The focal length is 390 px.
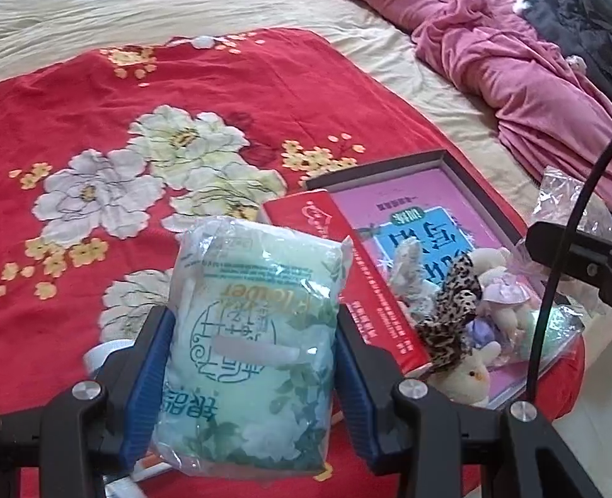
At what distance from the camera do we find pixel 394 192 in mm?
471

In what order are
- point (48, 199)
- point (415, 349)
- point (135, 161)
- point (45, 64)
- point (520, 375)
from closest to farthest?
1. point (415, 349)
2. point (520, 375)
3. point (48, 199)
4. point (135, 161)
5. point (45, 64)

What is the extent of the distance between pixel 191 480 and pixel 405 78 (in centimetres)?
74.2

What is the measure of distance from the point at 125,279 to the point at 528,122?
624mm

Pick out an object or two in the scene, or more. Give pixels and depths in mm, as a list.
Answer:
- red floral blanket (4,166): 399 mm
- green tissue pack (253,343): 102 mm

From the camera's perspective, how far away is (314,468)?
0.10m

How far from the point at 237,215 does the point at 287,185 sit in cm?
7.7

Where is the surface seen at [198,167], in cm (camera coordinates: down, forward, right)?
(-9.9, 45.4, -13.2)

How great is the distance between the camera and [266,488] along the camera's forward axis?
25.4 cm

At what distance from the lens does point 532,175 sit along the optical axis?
55.9 centimetres

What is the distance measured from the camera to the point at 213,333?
0.10 metres

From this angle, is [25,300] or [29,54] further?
[29,54]

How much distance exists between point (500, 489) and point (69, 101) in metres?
0.65

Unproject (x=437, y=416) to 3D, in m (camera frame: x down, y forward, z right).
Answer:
(0.036, 0.074, 0.029)

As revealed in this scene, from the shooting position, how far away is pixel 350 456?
0.28 metres

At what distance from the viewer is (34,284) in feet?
1.04

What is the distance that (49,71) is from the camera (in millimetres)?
494

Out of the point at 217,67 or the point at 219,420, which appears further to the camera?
the point at 217,67
